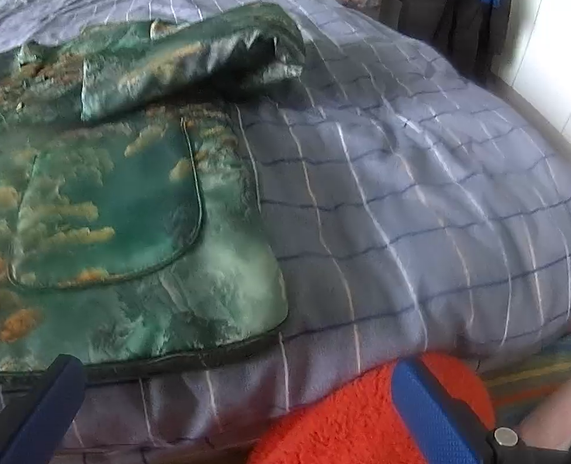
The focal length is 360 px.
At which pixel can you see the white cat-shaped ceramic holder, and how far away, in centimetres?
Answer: I don't see a white cat-shaped ceramic holder.
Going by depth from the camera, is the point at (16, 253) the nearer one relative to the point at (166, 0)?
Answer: Yes
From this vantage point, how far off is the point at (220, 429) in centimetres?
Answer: Approximately 20.7 centimeters.
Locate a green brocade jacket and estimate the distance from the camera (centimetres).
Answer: (91, 214), 21.6 centimeters
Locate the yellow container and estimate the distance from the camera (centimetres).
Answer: This image doesn't seem to have a yellow container in it.
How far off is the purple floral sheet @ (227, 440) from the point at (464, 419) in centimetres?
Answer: I don't see any purple floral sheet in this image.
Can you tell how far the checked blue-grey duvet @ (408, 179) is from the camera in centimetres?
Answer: Roughly 30.1 centimeters.
